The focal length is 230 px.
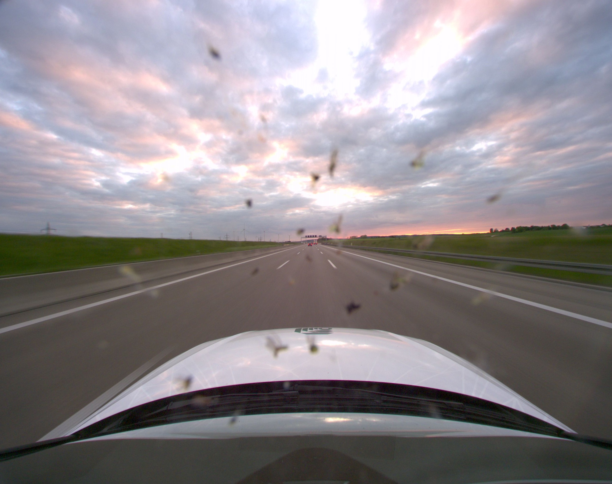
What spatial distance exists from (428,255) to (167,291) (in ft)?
59.2

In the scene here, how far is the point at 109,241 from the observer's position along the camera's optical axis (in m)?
36.5

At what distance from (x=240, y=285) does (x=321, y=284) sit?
9.84 ft

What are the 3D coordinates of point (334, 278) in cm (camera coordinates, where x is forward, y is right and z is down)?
(957, 102, 155)

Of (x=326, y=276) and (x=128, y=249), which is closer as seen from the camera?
(x=326, y=276)

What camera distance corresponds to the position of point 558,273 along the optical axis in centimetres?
885

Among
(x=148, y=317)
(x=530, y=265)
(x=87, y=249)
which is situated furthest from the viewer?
(x=87, y=249)

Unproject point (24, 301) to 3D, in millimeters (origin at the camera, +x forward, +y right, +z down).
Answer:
(5517, -6877, 1443)

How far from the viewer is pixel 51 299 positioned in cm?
604

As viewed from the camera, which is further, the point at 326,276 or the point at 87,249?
the point at 87,249

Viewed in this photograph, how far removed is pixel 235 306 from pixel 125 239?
4658cm

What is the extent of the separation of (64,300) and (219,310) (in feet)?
15.8

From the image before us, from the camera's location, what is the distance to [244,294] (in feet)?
22.4

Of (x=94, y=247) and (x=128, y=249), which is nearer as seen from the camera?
(x=94, y=247)

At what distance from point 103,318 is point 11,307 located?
2.53 metres

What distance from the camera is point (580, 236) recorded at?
418 inches

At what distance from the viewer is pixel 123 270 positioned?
28.0 ft

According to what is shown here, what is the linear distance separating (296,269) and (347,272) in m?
3.20

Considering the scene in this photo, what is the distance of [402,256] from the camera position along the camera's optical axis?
73.1 ft

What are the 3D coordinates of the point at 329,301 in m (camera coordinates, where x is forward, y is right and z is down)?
(5.82, 0.48, 1.52)

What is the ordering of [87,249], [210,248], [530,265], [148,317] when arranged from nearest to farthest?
[148,317], [530,265], [87,249], [210,248]

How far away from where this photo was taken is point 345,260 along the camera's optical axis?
1902 cm

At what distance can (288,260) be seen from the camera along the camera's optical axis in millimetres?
20156
